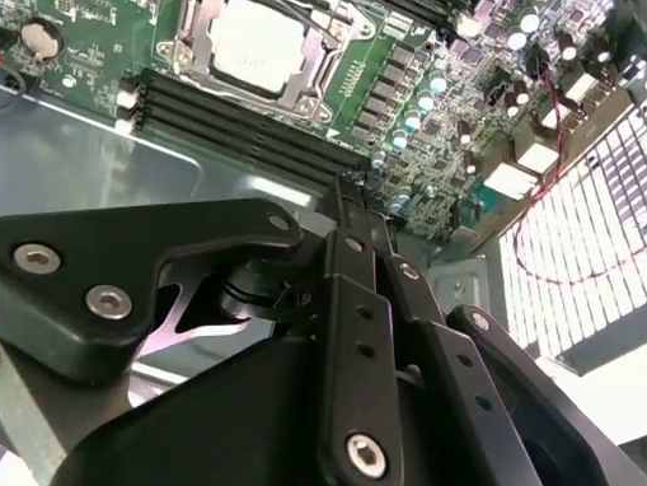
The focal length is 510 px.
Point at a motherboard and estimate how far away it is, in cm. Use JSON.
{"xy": [416, 55], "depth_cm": 25.3}
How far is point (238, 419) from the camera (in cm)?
6.8
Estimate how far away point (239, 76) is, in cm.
27.0
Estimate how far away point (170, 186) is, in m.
0.30
